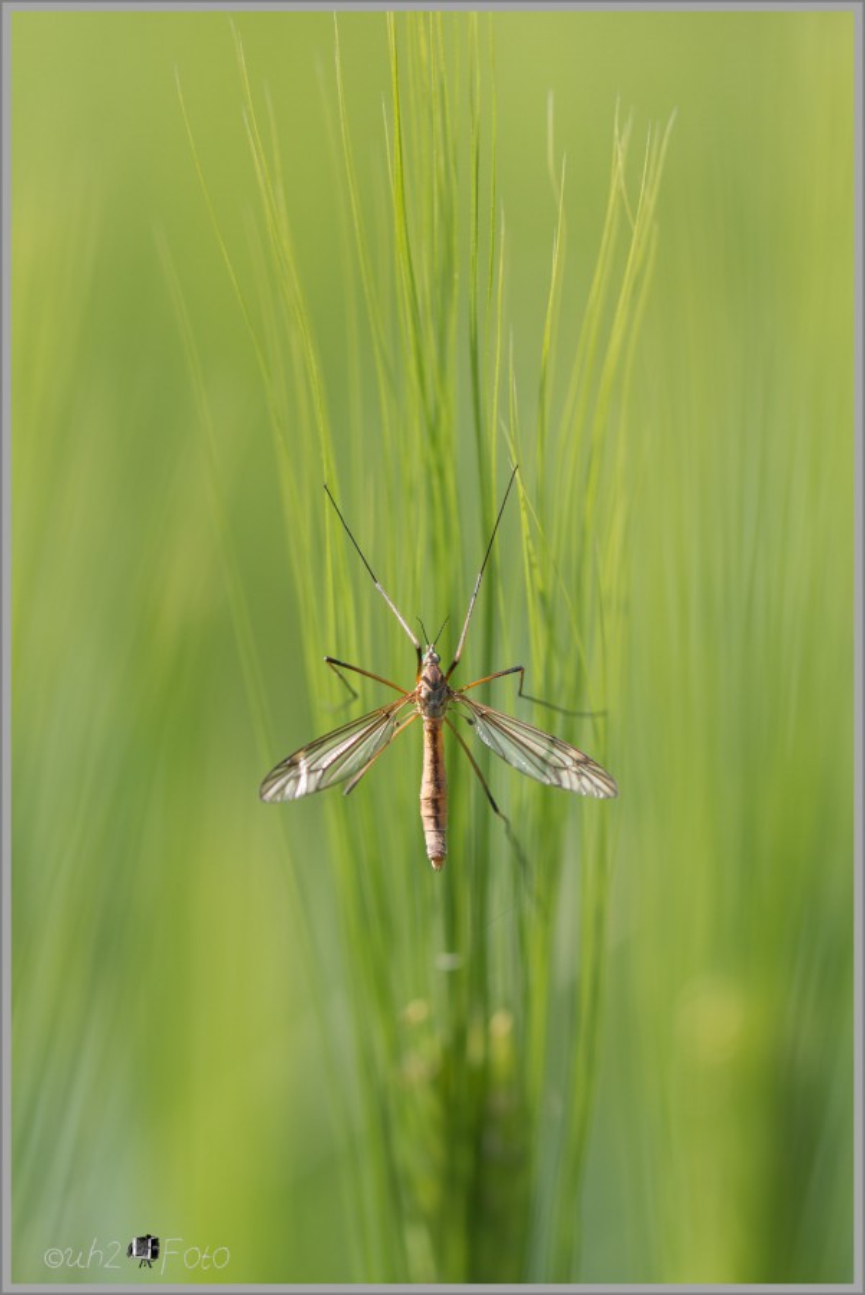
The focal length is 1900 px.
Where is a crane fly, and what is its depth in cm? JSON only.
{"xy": [435, 715], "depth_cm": 19.8}
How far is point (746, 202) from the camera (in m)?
0.198
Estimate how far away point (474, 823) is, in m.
0.171
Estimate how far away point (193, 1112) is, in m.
0.209
